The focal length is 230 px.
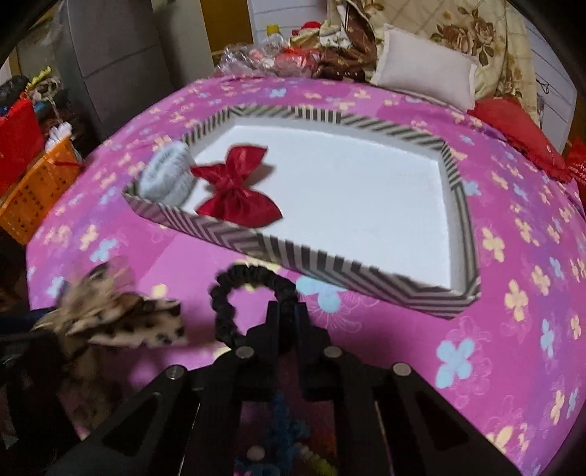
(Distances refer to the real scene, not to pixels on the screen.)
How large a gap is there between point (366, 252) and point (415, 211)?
76 millimetres

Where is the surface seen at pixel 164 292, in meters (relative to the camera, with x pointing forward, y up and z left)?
(0.163, -0.034, 0.096)

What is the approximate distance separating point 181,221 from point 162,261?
0.140 ft

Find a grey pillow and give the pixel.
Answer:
[425, 77]

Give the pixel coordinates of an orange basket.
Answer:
[33,198]

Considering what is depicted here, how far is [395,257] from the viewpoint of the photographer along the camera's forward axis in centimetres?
15.9

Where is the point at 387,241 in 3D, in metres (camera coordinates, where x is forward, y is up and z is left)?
(0.168, 0.007, -0.085)

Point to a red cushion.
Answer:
(513, 121)

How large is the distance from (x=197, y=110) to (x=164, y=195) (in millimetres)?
393

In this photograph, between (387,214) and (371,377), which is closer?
(371,377)

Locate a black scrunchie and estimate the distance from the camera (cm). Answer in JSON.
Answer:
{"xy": [234, 289], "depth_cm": 15.9}

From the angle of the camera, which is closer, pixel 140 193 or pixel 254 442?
pixel 254 442

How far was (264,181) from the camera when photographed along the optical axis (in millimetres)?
226

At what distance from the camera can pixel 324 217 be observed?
189 millimetres

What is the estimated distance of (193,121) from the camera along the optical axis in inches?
15.60

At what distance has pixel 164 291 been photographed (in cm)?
16.3

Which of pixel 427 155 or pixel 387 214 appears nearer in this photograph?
pixel 387 214

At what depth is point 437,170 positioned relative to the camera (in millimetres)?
219

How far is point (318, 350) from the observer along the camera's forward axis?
7.9 cm

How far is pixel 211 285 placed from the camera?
0.535 ft

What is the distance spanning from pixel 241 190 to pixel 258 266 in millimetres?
78
